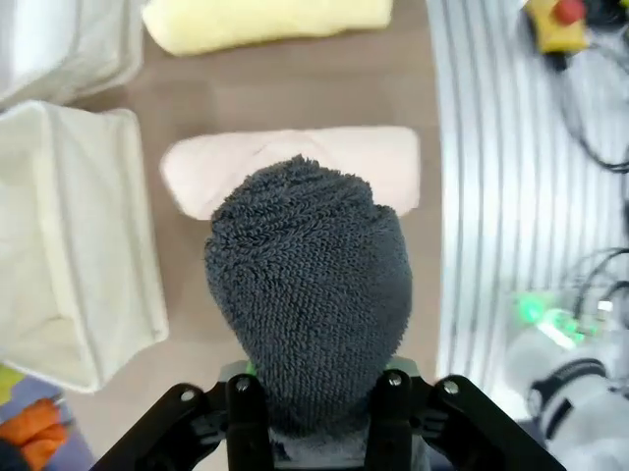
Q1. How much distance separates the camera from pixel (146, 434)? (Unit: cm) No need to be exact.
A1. approximately 8 cm

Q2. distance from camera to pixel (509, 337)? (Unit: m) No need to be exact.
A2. approximately 0.47 m

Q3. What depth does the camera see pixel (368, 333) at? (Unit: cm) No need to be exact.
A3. approximately 10 cm

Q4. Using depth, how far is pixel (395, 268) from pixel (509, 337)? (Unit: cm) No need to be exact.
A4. approximately 47 cm

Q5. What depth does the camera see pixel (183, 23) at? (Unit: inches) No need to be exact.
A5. approximately 10 in

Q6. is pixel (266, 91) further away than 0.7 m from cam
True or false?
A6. false

